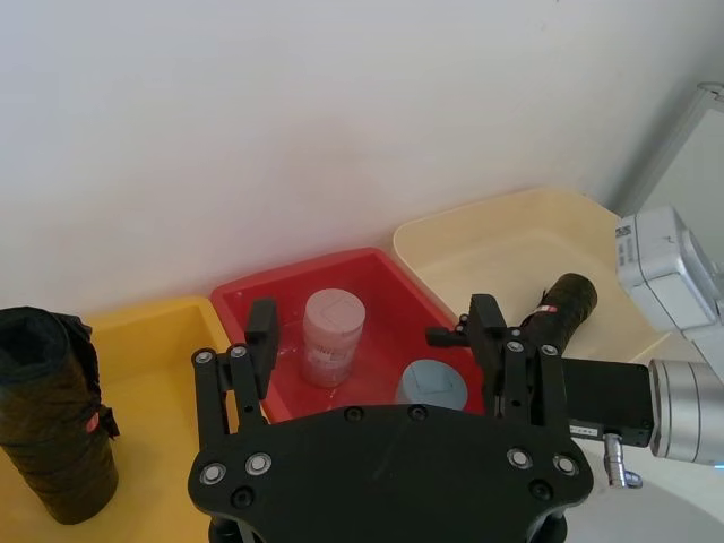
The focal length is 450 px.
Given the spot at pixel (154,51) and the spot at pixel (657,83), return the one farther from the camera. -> the spot at pixel (657,83)
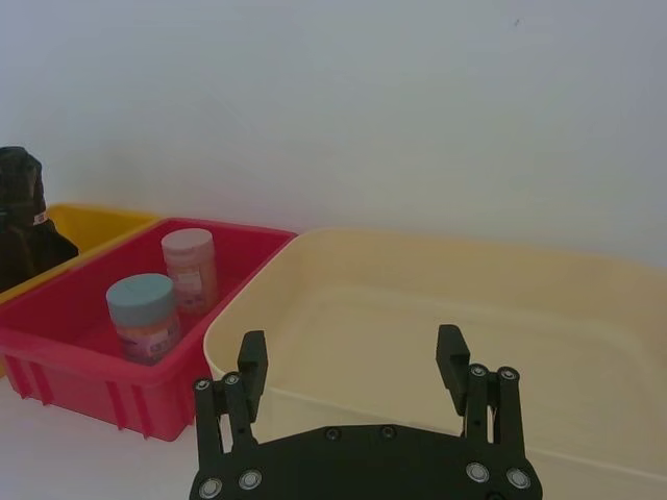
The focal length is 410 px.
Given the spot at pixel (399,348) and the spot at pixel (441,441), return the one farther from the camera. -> the spot at pixel (399,348)
